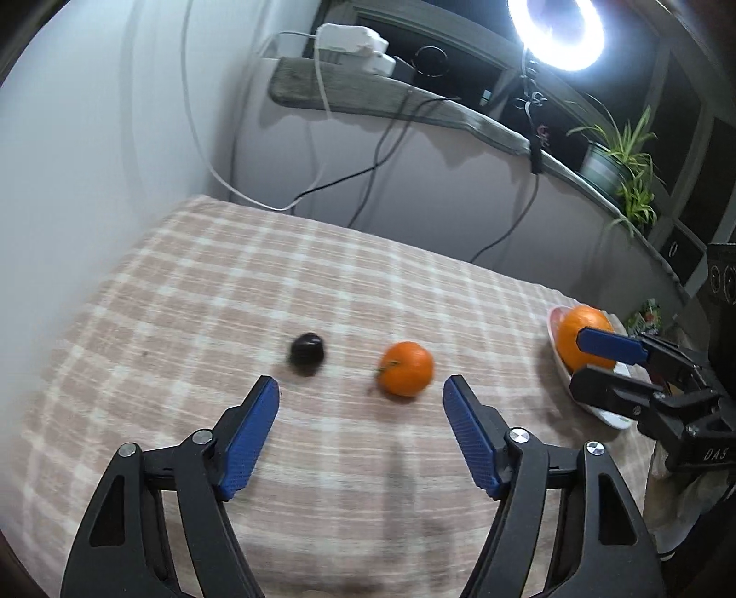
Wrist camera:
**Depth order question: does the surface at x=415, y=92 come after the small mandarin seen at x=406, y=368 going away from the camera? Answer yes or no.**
yes

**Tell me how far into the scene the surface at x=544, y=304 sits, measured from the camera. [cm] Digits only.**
35.7

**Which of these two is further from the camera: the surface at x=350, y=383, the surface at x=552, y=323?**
surface at x=552, y=323

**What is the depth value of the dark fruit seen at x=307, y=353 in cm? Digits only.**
17.6

